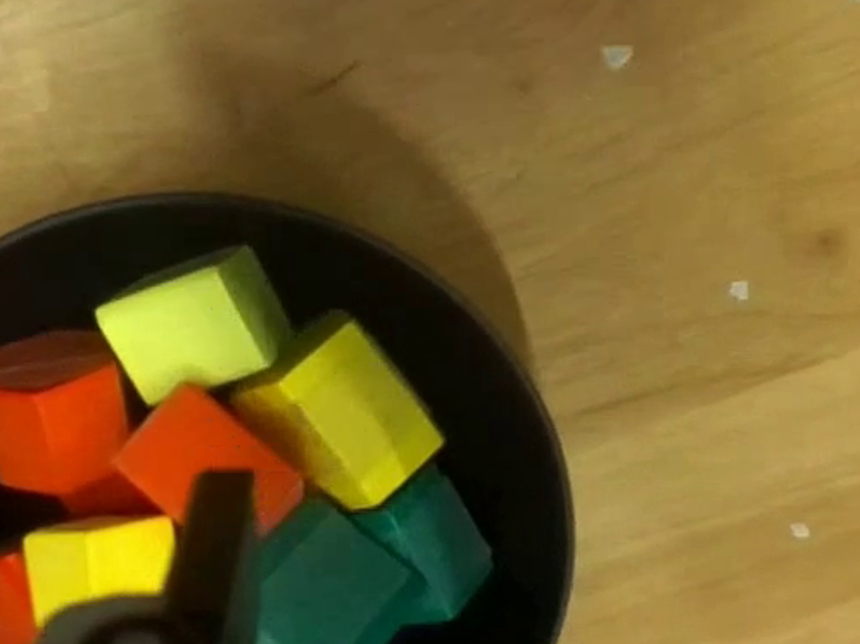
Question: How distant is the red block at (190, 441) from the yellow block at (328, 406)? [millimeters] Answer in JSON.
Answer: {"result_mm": 33}

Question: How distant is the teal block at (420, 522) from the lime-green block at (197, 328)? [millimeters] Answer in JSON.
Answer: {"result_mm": 73}

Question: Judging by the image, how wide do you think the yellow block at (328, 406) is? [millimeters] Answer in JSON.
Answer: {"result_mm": 43}

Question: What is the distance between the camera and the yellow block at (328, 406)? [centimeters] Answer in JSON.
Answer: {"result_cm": 29.8}

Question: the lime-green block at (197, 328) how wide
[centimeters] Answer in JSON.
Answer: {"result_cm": 4.0}

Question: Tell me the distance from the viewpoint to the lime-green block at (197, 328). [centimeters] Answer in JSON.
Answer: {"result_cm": 29.5}

